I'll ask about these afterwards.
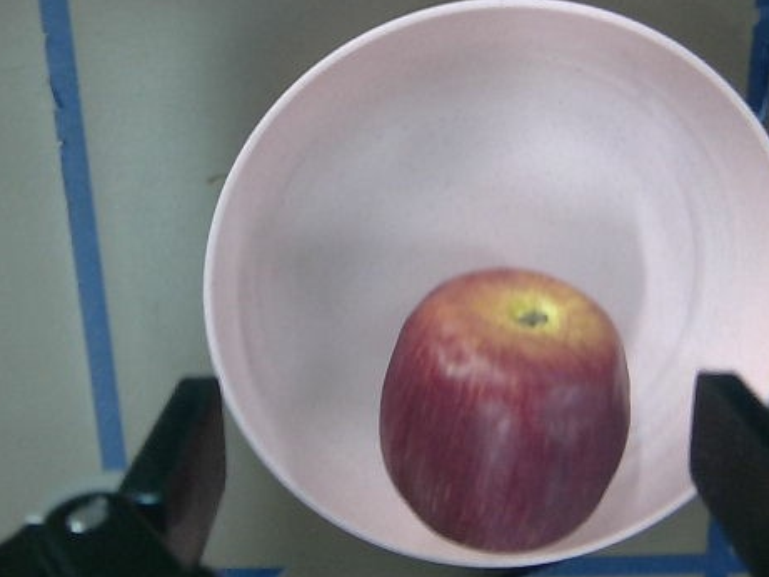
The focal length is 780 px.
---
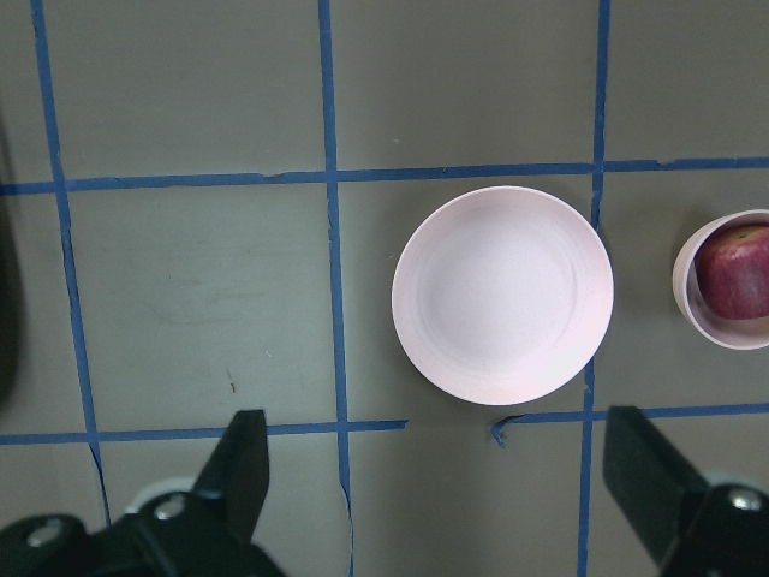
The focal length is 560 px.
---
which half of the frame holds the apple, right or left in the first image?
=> Right.
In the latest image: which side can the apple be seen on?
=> Right.
